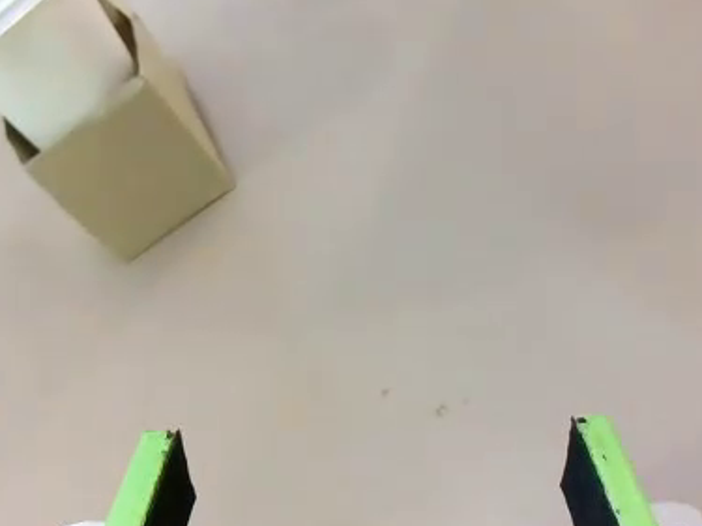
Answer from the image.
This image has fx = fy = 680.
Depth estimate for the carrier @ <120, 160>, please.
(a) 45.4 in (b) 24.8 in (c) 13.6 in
c
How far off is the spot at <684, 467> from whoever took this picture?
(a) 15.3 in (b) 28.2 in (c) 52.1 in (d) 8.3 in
d
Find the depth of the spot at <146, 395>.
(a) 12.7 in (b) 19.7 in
a
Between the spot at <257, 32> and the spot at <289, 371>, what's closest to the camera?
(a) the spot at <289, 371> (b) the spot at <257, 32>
a
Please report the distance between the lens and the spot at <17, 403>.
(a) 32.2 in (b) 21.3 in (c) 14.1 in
c
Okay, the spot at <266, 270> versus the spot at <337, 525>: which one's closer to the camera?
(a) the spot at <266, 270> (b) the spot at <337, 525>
b
